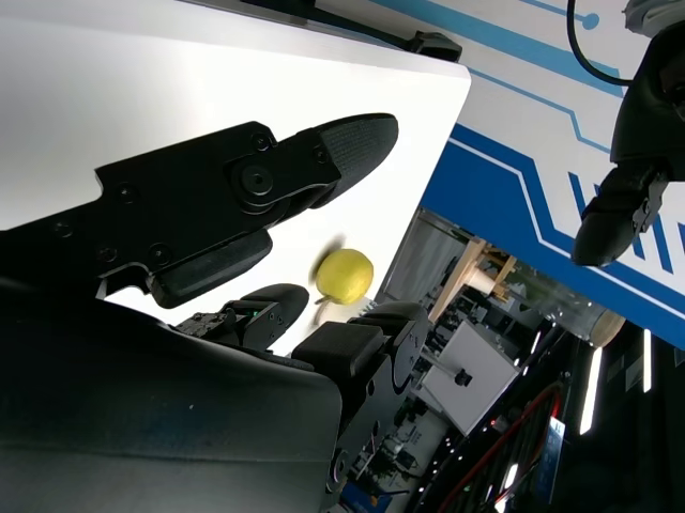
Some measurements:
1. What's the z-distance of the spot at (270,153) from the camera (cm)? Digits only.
8.8
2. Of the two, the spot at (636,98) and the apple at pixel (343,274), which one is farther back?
apple at pixel (343,274)
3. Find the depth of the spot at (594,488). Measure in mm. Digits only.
3290
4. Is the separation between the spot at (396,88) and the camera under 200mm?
no
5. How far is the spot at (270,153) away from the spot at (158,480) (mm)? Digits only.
62
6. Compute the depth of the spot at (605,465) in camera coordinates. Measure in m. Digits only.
3.355
